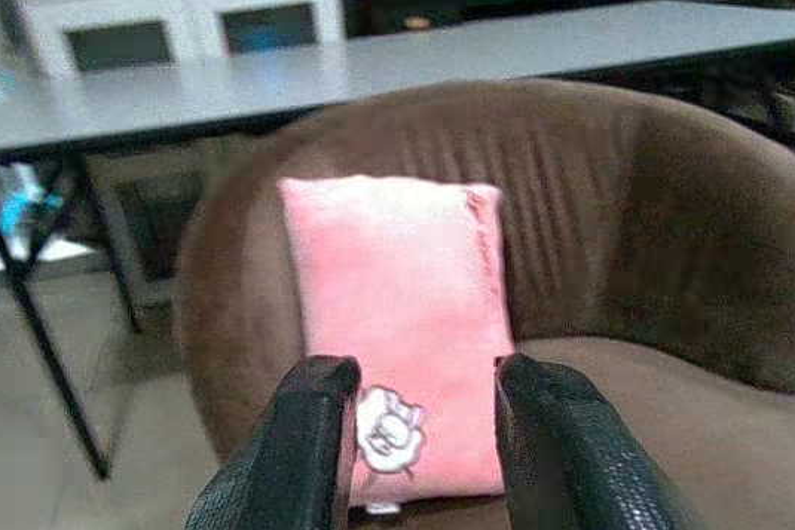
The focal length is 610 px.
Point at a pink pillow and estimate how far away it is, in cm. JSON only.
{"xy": [396, 253], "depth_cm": 65.6}
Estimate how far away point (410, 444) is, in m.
0.594
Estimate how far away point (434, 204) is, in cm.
70.3
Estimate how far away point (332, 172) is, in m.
0.810
